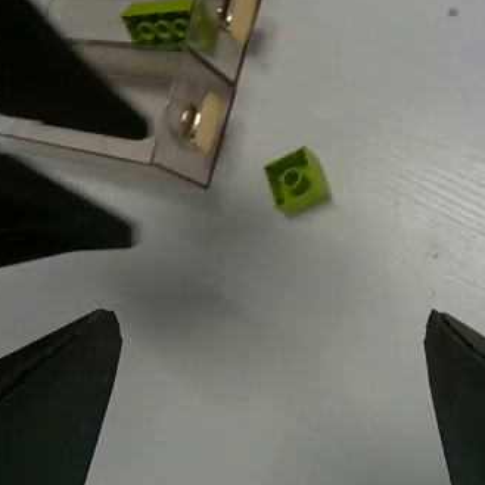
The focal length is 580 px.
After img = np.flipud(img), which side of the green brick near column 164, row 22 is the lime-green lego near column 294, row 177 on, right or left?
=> right
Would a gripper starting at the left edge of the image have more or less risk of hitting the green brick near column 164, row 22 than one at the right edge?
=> more
